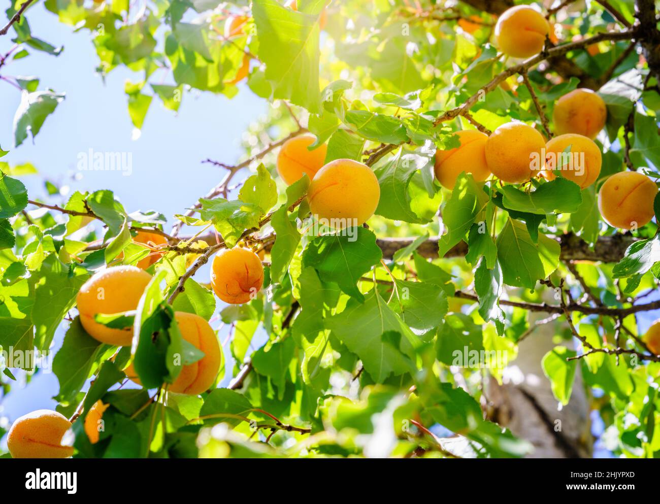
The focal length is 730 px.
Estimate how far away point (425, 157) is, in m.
0.560
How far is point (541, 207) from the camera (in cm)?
51.1
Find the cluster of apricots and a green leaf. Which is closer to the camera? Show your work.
Cluster of apricots: pixel (330, 182), depth ~ 49.7 cm
Green leaf: pixel (156, 338), depth ~ 42.3 cm
Compare the depths: 42.3 < 49.7
Closer to the camera: green leaf
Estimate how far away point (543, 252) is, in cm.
56.6
